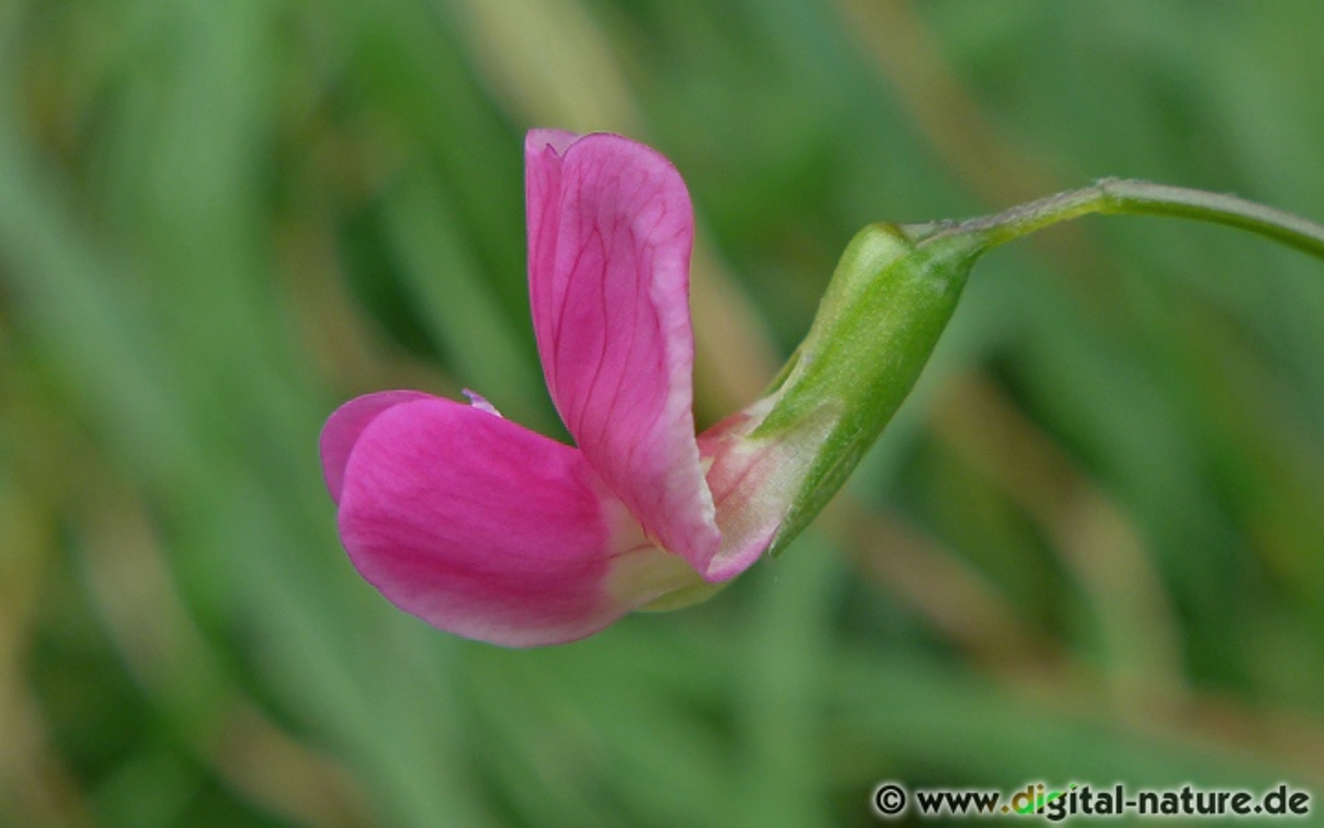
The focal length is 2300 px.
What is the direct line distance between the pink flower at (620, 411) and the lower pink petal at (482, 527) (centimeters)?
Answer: 0.4
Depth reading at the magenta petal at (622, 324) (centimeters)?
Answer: 5.0
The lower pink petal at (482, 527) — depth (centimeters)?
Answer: 5.1
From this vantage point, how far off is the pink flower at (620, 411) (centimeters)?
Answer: 4.9
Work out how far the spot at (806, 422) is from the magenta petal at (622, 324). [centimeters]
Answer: 0.6
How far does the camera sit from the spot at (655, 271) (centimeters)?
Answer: 4.8
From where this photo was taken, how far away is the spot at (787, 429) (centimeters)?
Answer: 5.4
